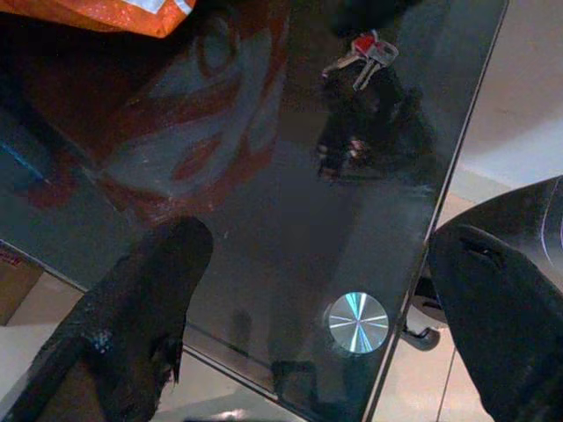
i need the depth for pixel (282, 353) Answer: 16.9 cm.
Range to pixel (192, 20)? Answer: 26.2 cm.
Quick check: how far is pixel (422, 396) from pixel (192, 20)? Answer: 78.4 cm.
Can you tell me which is farther away, pixel (301, 200) or pixel (112, 33)? Answer: Pixel (112, 33).
Find the real distance, not the image one, between pixel (479, 352) and pixel (282, 353). Answer: 10.8 cm.
Is distance camera to pixel (217, 134) smaller than 12 cm? Write 1 for yes and 0 for no. Answer: 0
If you measured straight from pixel (301, 200) to pixel (217, 134) with a ruler, what would you get? Answer: 7.0 cm.
Which one is closer to the lens, pixel (479, 352) or pixel (422, 396), in this image? Answer: Pixel (479, 352).
